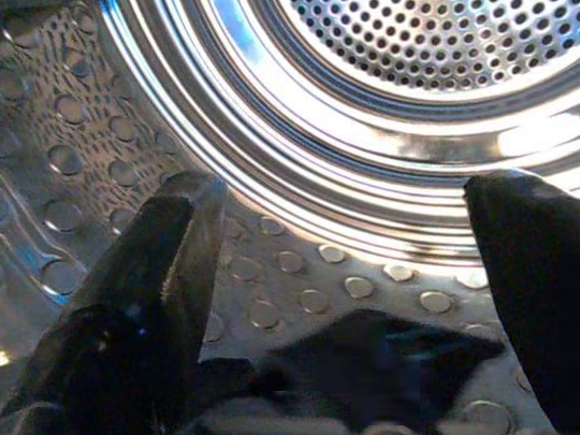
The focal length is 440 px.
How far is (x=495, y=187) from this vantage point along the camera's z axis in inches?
3.47

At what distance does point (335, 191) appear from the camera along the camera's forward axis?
41.6 centimetres

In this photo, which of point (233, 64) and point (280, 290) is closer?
point (280, 290)

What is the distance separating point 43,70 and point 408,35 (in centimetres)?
31.8

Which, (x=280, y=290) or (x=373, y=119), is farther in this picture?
(x=373, y=119)

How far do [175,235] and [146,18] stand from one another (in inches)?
14.95

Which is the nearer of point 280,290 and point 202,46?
point 280,290

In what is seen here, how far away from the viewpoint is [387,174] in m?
0.406

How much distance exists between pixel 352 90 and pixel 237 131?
12.1 cm

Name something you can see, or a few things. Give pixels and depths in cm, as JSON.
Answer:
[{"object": "steel drum", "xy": [422, 10], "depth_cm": 37.5}]

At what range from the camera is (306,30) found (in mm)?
413

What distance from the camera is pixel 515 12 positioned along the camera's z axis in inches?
14.00

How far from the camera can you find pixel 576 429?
66mm

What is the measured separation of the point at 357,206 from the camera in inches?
16.08

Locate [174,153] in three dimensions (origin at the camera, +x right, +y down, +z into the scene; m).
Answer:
(-0.109, -0.061, 0.403)

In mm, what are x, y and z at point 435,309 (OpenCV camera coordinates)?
(110, 69, 331)

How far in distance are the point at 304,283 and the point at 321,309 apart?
3.3 centimetres

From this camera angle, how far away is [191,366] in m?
0.071
